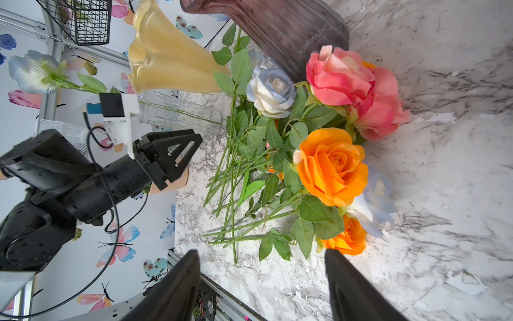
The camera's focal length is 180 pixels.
If the camera turned toward the pink rose @ x=339, y=79 and badly overshot, from which edge of the view would the pink rose @ x=339, y=79 leave, right or left? Format: JSON
Answer:
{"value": "left"}
Suppose the pink rose @ x=339, y=79 gets bumped rightward in the photo. Does that move it toward the centre? Format: JSON
Answer:
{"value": "no"}
